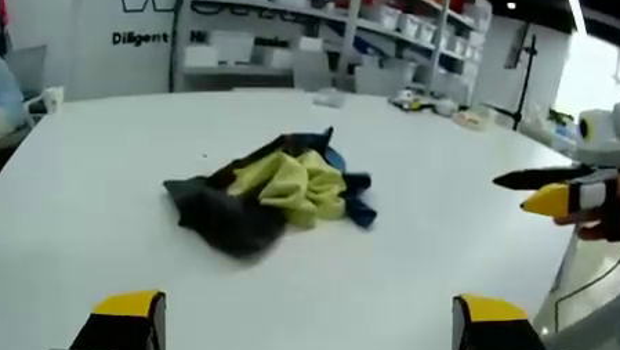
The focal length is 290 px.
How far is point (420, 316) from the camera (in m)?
0.287
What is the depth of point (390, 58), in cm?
355.2
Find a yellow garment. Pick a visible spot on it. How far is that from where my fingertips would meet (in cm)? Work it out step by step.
Where the fingertips would meet: at (306, 281), depth ≈ 12.4 cm
Yellow garment: at (304, 186), depth ≈ 40.5 cm
Forward = object depth − fingertip depth = 40.5 − 12.4 = 28.1 cm
Right of the fingertips ≈ -0.8 cm
Down from the fingertips ≈ -2.6 cm
Straight-line distance = √(forward² + right² + down²) = √(28.1² + (-0.8)² + (-2.6)²) = 28.2 cm
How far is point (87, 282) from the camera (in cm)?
23.7
